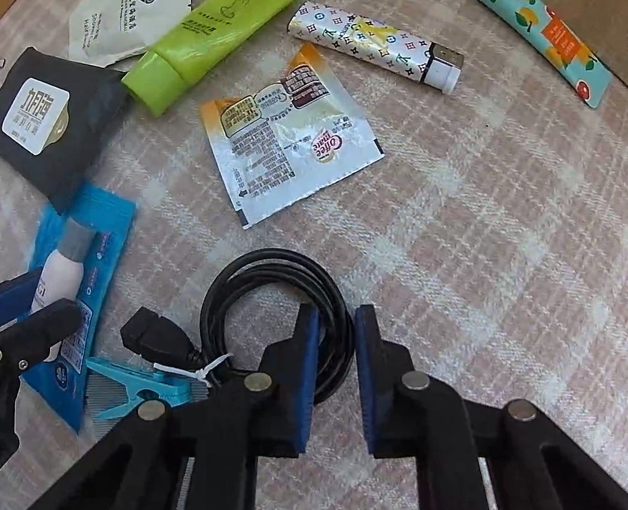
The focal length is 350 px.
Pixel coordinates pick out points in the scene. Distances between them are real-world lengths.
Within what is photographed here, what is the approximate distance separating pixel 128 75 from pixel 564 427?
24.9cm

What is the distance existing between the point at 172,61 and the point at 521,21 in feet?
0.548

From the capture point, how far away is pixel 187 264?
0.454 ft

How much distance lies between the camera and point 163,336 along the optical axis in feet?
0.405

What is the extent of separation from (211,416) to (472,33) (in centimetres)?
18.8

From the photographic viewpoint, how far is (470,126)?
5.16 inches

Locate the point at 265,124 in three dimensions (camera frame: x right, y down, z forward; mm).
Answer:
(-20, -52, 133)

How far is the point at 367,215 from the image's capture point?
0.132m

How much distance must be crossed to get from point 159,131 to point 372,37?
10.6 centimetres

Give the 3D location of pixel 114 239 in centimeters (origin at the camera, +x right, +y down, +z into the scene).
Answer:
(-9.0, -0.5, 14.0)

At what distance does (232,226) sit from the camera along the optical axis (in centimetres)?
13.8

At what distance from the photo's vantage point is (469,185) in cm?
12.9

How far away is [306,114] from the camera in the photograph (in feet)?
0.432

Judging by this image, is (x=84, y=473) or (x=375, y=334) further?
(x=375, y=334)

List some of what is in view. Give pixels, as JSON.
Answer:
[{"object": "coiled black cable", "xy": [273, 299]}]

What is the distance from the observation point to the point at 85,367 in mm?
134

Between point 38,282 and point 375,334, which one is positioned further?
point 38,282

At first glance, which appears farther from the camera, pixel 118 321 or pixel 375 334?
pixel 118 321
